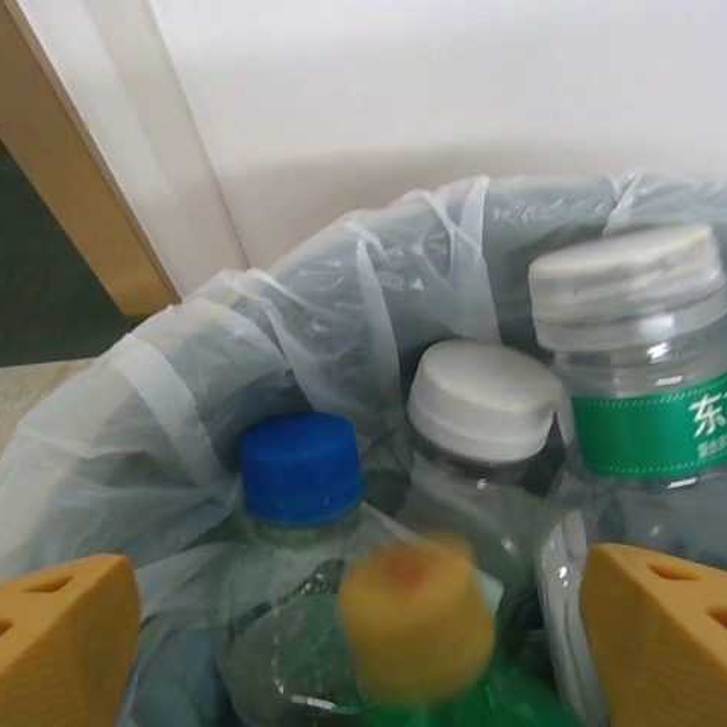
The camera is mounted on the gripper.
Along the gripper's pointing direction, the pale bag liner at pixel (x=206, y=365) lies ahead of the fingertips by 5.0 centimetres.
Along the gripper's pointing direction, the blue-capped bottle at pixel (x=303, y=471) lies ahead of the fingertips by 4.7 centimetres.
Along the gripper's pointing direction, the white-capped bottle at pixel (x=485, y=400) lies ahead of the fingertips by 6.5 centimetres.
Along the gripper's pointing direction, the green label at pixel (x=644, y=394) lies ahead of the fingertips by 3.8 centimetres.
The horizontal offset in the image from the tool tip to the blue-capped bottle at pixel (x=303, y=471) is 1.2 centimetres to the left.
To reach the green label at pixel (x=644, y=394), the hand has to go right.
